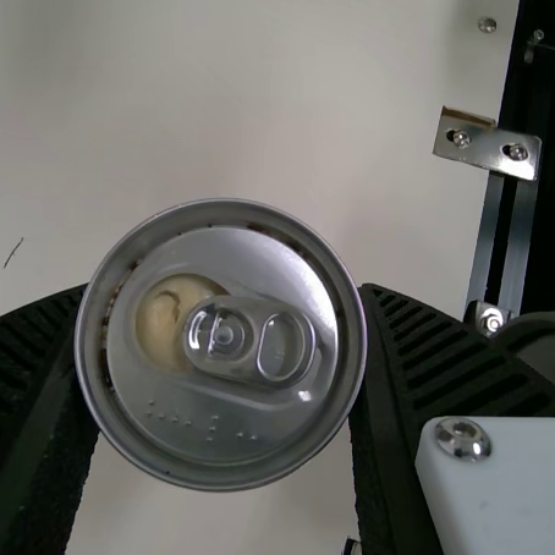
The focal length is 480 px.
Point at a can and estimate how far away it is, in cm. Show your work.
Position in the image: (221, 335)
Edge pixels: (75, 344), (366, 344)
Apparent span = 366 - 75 = 291 px
True span ≈ 5.8 cm
Depth = focal length · true span / apparent span = 480 · 5.8 / 291 = 9.6 cm
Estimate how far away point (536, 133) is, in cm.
32.7
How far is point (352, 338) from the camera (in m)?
0.100
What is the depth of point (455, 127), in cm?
32.3
